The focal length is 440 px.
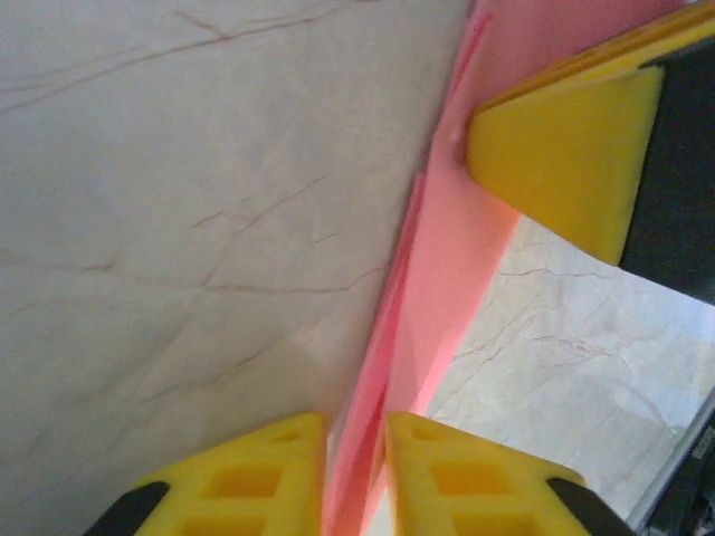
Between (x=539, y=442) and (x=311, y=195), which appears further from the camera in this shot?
(x=539, y=442)

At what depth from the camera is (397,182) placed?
9.7 centimetres

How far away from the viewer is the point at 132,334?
6.7 cm

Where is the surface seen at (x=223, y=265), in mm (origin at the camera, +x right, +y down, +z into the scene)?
(-22, -1, 75)

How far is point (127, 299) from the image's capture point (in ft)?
0.22

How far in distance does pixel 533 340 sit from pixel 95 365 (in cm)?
13.1

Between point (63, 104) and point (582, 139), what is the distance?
0.275 feet

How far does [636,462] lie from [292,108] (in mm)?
286

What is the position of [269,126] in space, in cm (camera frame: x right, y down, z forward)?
(-1.4, -2.5, 7.6)

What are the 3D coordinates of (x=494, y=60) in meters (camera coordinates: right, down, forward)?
(0.036, -0.052, 0.109)

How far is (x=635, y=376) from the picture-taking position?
22.5cm

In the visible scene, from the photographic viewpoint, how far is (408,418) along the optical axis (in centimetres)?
8.5

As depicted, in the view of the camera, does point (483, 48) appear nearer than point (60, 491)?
No

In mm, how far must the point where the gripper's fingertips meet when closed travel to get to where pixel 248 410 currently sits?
24

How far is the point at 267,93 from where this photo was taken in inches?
2.94

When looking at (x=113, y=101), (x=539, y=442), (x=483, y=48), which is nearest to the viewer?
(x=113, y=101)

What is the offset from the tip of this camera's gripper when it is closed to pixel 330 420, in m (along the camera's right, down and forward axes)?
(-0.005, -0.002, 0.003)

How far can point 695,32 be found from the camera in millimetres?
77

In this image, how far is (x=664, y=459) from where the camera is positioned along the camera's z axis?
293mm

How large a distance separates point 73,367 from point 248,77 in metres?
0.05

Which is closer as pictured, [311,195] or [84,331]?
[84,331]

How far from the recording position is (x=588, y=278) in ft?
0.55

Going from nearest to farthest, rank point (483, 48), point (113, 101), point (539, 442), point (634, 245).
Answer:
1. point (113, 101)
2. point (634, 245)
3. point (483, 48)
4. point (539, 442)

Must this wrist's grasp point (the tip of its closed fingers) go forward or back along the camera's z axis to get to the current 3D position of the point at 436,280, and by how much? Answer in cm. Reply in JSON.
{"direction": "forward", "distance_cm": 1.8}

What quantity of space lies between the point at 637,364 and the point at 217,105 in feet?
0.79

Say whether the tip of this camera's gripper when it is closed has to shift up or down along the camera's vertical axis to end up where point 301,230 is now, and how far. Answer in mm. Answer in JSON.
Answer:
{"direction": "up", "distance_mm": 43}

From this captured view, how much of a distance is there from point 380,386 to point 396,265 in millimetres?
29
